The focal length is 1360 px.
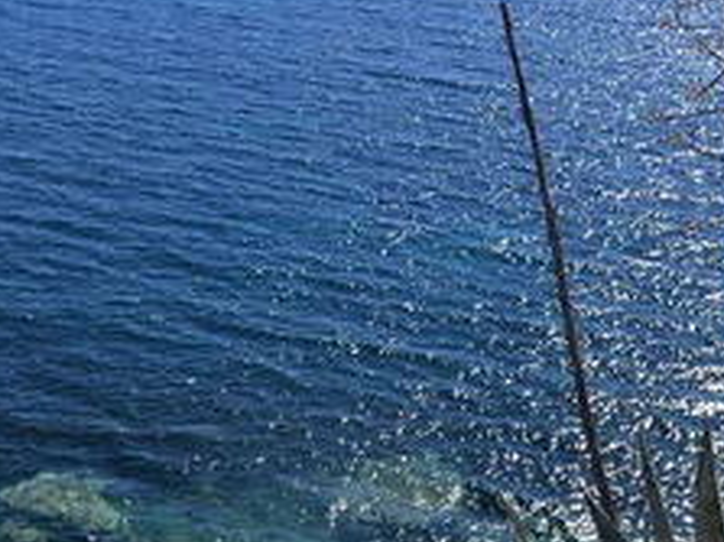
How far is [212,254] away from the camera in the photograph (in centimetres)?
3857

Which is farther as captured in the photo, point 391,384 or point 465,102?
point 465,102

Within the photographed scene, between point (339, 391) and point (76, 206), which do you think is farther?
point (76, 206)

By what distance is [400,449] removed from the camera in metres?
28.9

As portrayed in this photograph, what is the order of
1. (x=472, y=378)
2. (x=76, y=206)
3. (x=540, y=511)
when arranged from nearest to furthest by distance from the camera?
(x=540, y=511) < (x=472, y=378) < (x=76, y=206)

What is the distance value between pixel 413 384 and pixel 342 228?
985 cm

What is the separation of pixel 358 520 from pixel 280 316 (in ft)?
30.6

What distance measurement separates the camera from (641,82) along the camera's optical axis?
189ft

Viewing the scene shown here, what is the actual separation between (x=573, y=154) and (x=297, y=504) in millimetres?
23924

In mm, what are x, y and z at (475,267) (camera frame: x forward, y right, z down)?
(37819, 3028, -84)

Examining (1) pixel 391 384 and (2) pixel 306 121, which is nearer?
(1) pixel 391 384

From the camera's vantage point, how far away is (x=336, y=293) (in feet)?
119

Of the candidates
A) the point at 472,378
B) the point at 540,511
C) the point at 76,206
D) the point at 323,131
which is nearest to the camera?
the point at 540,511

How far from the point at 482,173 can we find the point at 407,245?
23.4 ft

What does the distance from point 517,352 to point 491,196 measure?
10966 millimetres

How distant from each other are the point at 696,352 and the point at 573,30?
37361 millimetres

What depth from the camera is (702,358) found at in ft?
108

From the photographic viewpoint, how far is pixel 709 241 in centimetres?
3927

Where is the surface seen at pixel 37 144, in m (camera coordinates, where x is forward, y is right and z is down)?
(48.33, -11.74, -4.61)

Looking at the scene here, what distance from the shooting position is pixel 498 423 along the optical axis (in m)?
30.0

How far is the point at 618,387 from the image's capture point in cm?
3152

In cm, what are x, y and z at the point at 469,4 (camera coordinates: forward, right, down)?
(7367, 553, -1409)

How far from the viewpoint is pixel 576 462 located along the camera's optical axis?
28670 millimetres
